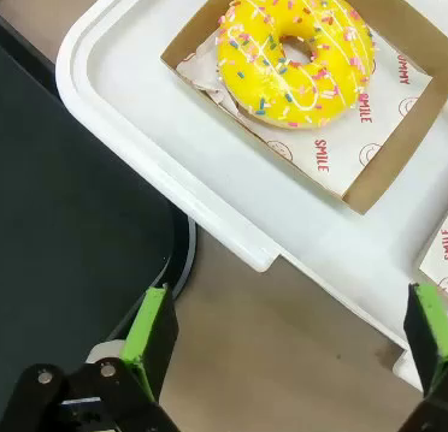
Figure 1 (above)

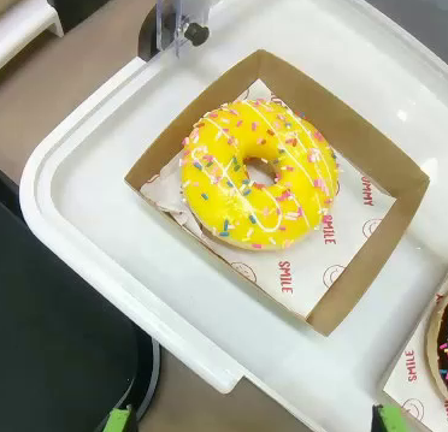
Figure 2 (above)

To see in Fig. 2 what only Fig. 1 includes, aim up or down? down
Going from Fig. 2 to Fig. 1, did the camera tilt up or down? down
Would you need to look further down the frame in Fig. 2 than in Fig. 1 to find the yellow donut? yes
